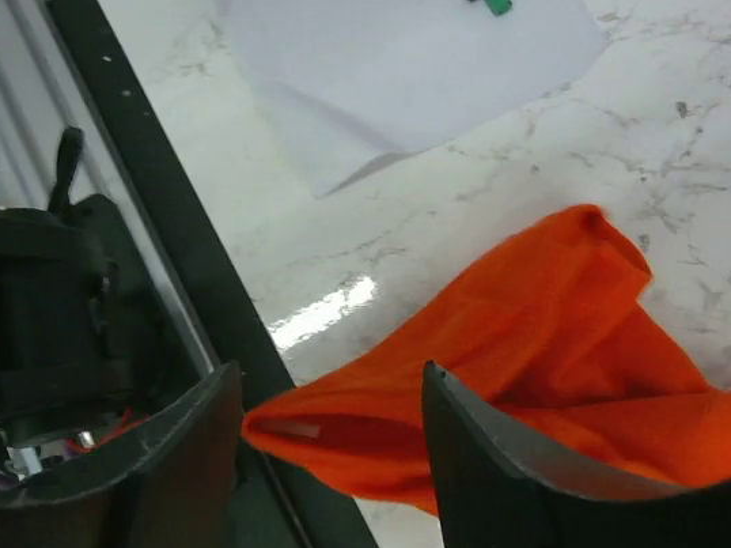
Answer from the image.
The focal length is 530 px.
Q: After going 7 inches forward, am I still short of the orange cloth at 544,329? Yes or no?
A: No.
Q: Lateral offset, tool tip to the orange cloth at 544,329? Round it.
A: Right 0.11 metres.
